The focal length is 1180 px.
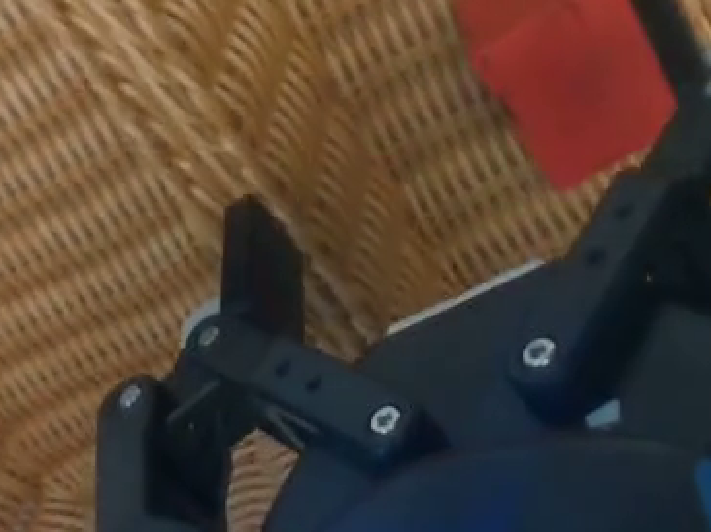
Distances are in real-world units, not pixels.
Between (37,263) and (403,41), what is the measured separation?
15.4 centimetres

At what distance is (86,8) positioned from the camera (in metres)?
0.30

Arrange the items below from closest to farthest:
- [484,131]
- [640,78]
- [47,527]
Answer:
[640,78] → [484,131] → [47,527]

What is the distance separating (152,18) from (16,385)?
0.20 meters

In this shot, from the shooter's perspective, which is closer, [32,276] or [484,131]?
[484,131]

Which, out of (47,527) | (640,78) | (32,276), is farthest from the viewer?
(47,527)

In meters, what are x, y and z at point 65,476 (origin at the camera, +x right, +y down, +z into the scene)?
(-0.119, 0.086, 0.478)

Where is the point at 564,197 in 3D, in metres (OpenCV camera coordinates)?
(0.068, -0.022, 0.389)

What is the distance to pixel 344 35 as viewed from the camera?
1.173ft

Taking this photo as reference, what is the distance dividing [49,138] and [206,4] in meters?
0.09

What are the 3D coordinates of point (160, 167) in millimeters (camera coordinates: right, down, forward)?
(-54, -27, 327)

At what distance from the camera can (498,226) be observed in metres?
0.40

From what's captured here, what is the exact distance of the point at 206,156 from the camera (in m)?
0.32

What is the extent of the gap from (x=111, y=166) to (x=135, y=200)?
15mm

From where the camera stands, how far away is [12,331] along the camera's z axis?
43.3 centimetres

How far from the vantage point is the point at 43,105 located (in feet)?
1.24

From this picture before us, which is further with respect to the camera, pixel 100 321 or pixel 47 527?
pixel 47 527

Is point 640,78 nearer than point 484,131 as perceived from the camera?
Yes

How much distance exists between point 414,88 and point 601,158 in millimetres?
69

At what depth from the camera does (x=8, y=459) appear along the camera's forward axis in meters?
0.47

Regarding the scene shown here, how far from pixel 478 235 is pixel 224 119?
0.382ft

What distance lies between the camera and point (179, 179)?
33.1cm

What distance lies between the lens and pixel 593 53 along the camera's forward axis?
1.008ft
